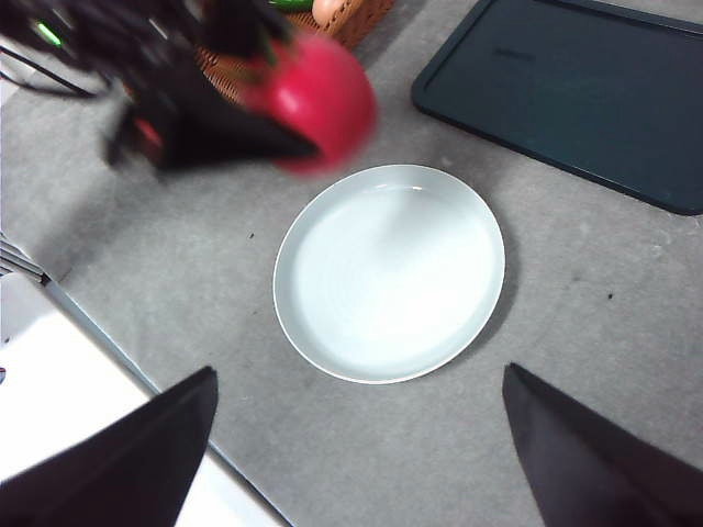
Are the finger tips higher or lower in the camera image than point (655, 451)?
higher
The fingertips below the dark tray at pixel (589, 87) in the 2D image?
yes
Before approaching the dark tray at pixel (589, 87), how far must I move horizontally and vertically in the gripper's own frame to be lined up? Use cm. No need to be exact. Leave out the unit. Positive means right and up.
+19, +6
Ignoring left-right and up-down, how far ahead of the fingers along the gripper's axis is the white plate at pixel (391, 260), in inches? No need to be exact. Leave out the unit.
11
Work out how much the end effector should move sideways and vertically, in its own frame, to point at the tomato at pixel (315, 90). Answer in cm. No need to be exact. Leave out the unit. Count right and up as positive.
-2, +6
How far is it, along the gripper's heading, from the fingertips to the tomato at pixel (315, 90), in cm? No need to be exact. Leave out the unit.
14
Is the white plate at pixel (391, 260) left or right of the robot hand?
right
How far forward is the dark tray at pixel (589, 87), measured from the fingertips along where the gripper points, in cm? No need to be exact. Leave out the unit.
33
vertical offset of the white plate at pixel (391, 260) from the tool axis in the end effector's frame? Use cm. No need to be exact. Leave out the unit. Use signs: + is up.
-7
